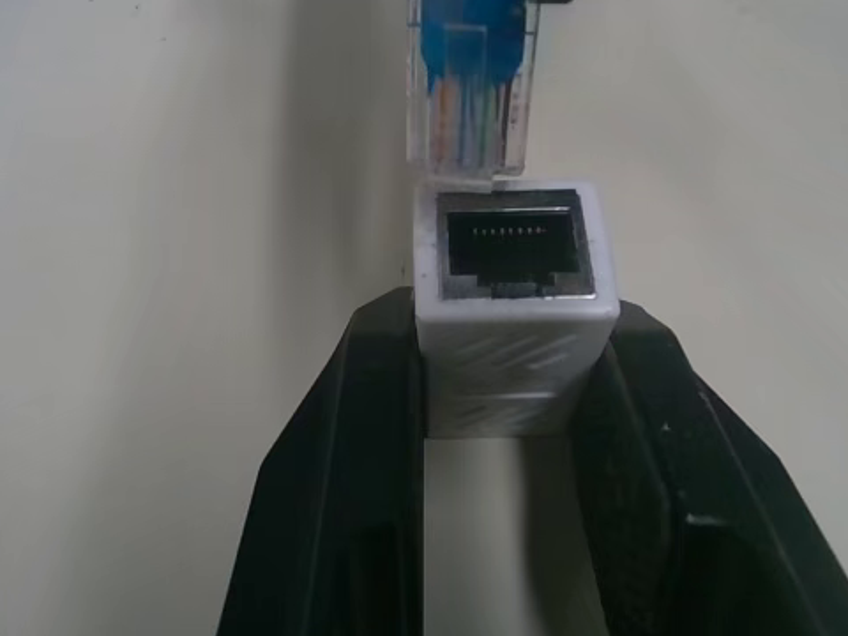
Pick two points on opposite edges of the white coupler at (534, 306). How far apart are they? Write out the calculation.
Real size ≈ 2.1 cm
Edges: (415, 311), (617, 304)
Size in the image = √((617 − 415)² + (311 − 304)²) = 202 px
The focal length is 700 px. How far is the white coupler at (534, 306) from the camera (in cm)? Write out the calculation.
Distance from the camera = focal length × real size / size in the image = 700 × 2.1 / 202 = 7.3 cm
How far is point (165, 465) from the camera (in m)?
0.090
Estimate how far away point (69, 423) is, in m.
0.093
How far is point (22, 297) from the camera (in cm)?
10.5
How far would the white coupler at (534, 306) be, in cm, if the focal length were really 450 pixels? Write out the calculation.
Distance from the camera = focal length × real size / size in the image = 450 × 2.1 / 202 = 4.7 cm
